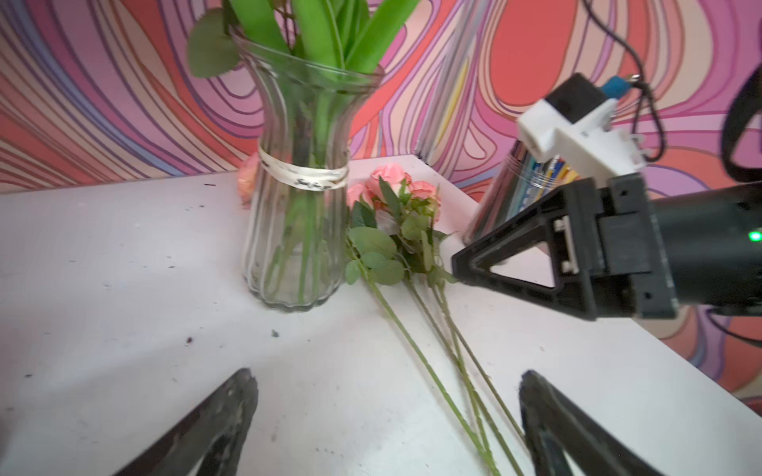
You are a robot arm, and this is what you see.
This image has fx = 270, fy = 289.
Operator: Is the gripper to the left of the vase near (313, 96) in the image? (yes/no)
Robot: No.
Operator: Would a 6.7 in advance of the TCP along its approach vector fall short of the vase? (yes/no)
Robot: No.
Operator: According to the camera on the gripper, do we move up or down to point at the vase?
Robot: Up.
